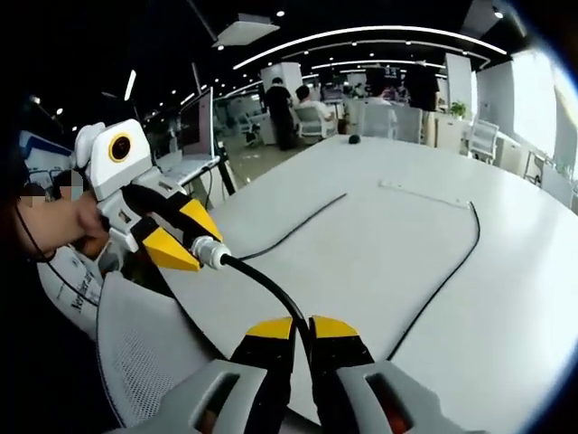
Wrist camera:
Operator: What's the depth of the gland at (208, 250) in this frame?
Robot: approximately 0.125 metres
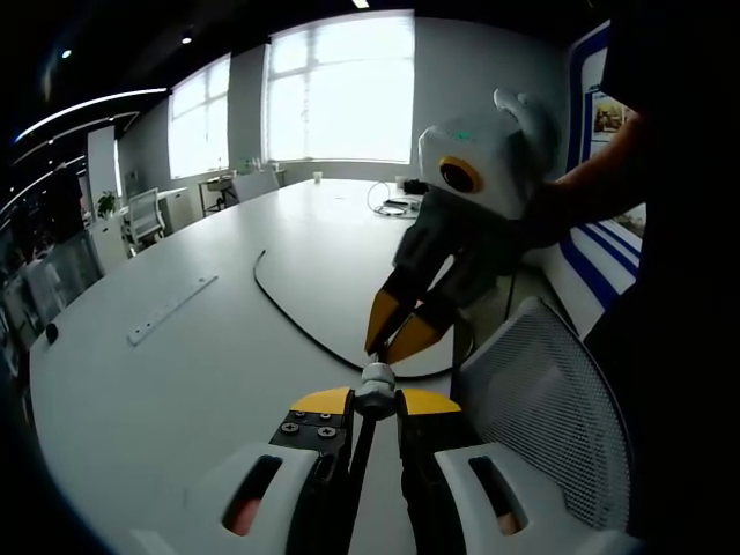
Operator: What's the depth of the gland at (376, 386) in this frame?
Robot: approximately 0.112 metres
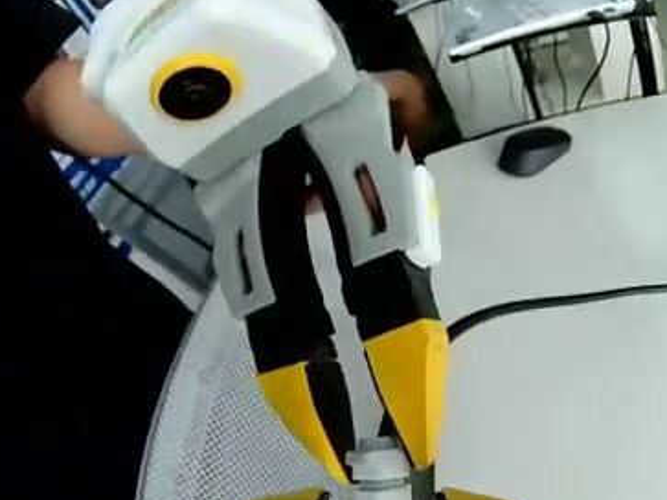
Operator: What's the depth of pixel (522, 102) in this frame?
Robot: approximately 1.407 metres
